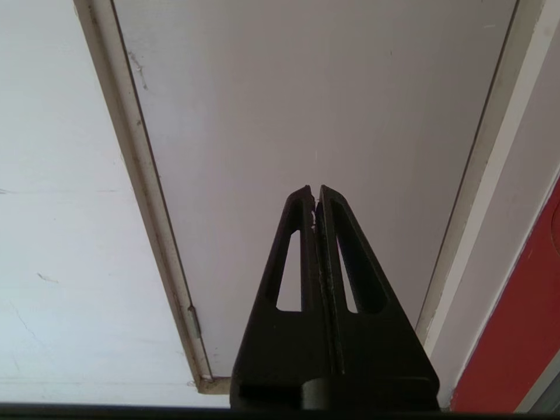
The estimated depth of the spot at (165,129) from the camera is 57 centimetres.
The spot at (501,278) sits 70 centimetres from the camera.
Judging by eye, the spot at (174,34) is 49 centimetres from the camera.
